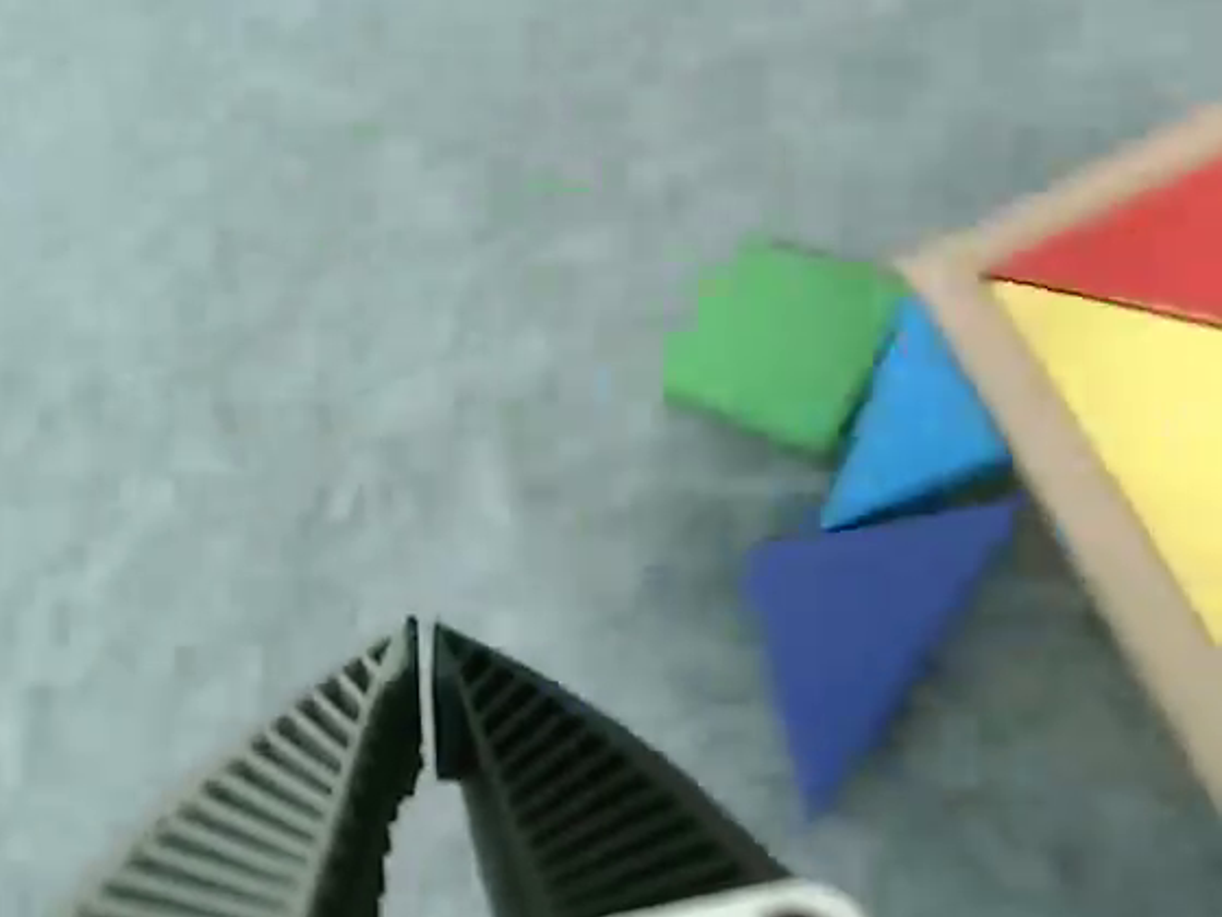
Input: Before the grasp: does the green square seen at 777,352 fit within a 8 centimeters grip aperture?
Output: Yes.
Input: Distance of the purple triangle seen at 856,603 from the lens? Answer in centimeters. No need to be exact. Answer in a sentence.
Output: Along the camera's viewing axis, the purple triangle seen at 856,603 is 17 centimeters out.
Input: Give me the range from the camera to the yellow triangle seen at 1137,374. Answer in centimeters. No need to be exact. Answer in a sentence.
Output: The yellow triangle seen at 1137,374 has a depth from the camera of 17 centimeters.
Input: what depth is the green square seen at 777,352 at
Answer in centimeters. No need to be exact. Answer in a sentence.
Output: Along the camera's viewing axis, the green square seen at 777,352 is 19 centimeters out.
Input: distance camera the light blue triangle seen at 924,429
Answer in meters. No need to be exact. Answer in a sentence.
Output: The distance from the camera to the light blue triangle seen at 924,429 is 0.17 meters.
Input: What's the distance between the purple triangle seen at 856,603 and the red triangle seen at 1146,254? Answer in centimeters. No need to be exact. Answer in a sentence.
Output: The purple triangle seen at 856,603 and the red triangle seen at 1146,254 sit about 8 centimeters from each other.
